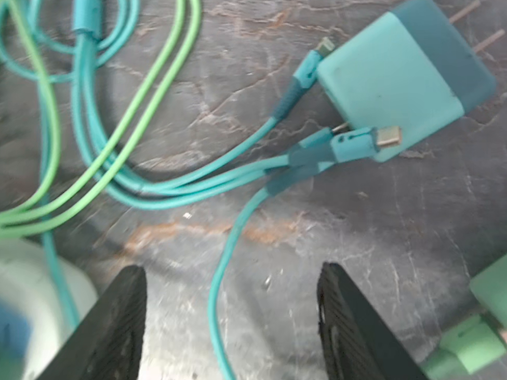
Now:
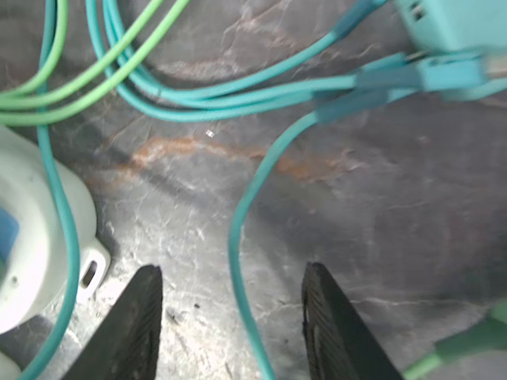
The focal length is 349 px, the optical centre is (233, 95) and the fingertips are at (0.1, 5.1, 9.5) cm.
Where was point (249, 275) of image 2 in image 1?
[235, 339]
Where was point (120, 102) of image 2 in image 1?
[110, 199]
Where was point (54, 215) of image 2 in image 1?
[60, 309]
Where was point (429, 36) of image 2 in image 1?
[343, 113]
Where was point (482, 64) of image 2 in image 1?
[374, 137]
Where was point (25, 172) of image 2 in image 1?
[35, 275]
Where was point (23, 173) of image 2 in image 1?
[33, 276]
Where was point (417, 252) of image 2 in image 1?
[374, 295]
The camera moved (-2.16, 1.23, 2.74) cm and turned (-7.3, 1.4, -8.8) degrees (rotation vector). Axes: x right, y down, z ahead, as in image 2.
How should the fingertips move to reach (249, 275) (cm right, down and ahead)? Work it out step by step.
Match in image 1: (235, 339)
Lens distortion: small
With the camera's turn undone = (235, 339) rotated by (7.3, -1.4, 8.8) degrees = (195, 275)
Disparity in x = 195 − 249 = -54 px
Pixels from centre = 195 − 233 = -38 px
Depth = (focal length × move right − pixels from centre × move ahead) / disparity = (349 × (-2.16) − (-38) × 2.74) / (-54) = (-753.84 − (-104.12)) / (-54) = -649.72 / (-54) = 12.0 cm
Right of the camera ≈ 0.5 cm
Down from the camera ≈ 5.8 cm
From the fingertips = (right, down, depth) − fingertips = (0.5, 5.8, 12.0) − (0.1, 5.1, 9.5) = (0.4, 0.7, 2.5) cm
Is that point where the fingertips would close? no
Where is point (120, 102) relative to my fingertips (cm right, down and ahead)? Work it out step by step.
Match in image 1: (110, 199)
Lens distortion: small, but non-square pixels can throw off triangulation
Depth ≈ 14.1 cm
Right of the camera = (x − centre x) × depth / focal length = (120 − 233) × 14.1 / 349 = -4.6 cm
Down from the camera = (y − centre y) × depth / focal length = (102 − 95) × 14.1 / 349 = 0.3 cm
From the fingertips = (right, down, depth) − fingertips = (-4.6, 0.3, 14.1) − (0.1, 5.1, 9.5) = (-4.7, -4.8, 4.6) cm
Is that point where the fingertips would close? no
